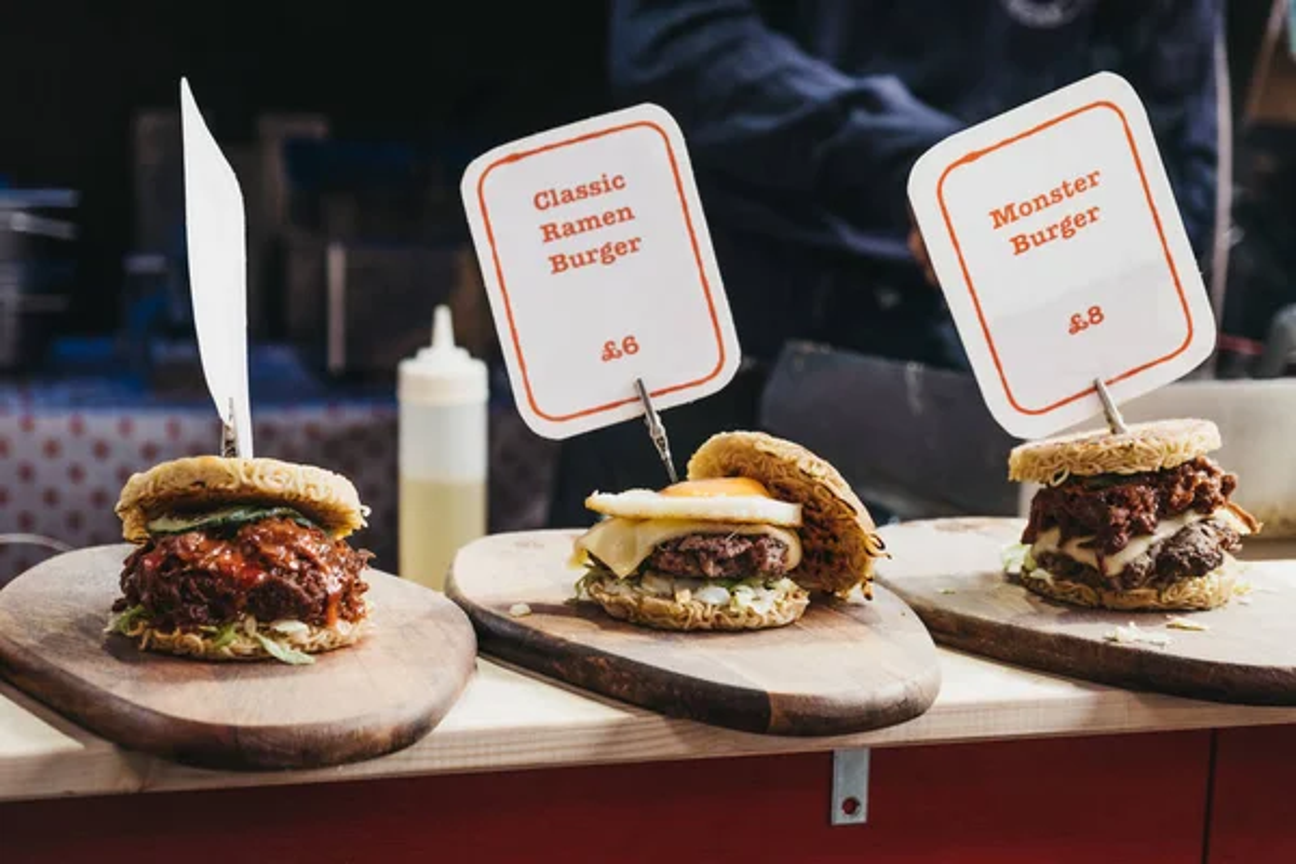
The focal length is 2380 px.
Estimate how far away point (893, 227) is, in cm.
186.5
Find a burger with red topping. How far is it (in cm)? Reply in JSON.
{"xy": [240, 560], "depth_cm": 106.5}
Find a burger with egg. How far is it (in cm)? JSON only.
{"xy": [729, 541], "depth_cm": 114.0}
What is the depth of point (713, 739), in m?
1.043
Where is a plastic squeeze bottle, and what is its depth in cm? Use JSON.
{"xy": [441, 454], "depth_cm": 147.3}
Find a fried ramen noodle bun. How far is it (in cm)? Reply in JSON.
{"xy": [245, 640], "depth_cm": 105.1}
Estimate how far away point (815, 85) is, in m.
1.818
